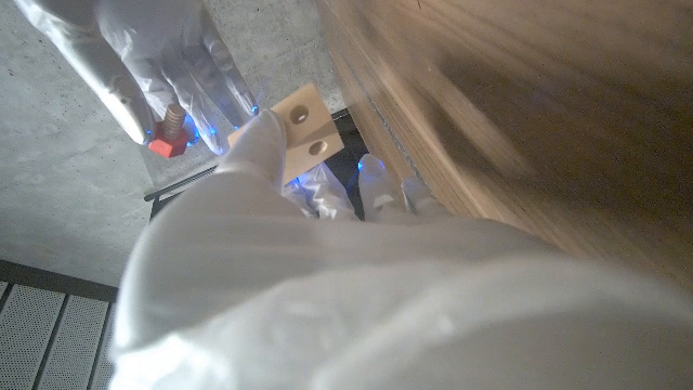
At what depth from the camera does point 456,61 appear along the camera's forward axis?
15.6 centimetres

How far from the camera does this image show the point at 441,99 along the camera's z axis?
0.634 feet

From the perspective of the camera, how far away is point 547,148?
114 millimetres

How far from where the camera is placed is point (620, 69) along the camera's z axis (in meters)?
0.077

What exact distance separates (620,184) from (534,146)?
3.8 centimetres

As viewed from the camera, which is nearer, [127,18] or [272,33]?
[127,18]

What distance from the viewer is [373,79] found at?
37.0 cm

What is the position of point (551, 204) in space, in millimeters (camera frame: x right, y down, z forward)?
(108, 1, 123)

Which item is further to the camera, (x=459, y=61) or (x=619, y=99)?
(x=459, y=61)

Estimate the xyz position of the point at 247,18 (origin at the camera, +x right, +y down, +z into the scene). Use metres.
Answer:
(-0.255, -0.457, 0.658)

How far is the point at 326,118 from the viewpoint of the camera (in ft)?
0.431

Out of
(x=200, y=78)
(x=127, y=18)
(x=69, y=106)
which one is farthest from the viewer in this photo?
(x=69, y=106)

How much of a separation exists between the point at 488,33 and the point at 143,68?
0.249m

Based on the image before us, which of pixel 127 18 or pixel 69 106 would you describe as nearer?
pixel 127 18

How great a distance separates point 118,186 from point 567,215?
1247mm

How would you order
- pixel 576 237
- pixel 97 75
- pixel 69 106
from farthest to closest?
pixel 69 106 > pixel 97 75 > pixel 576 237

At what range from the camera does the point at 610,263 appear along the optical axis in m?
0.104

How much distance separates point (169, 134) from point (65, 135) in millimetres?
923

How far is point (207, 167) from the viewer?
3.119 feet

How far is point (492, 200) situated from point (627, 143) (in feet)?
0.312

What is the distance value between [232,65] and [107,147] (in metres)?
0.867

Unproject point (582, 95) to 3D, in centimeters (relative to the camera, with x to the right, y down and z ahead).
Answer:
(9.0, -3.6, 9.0)

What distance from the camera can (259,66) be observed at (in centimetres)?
75.3
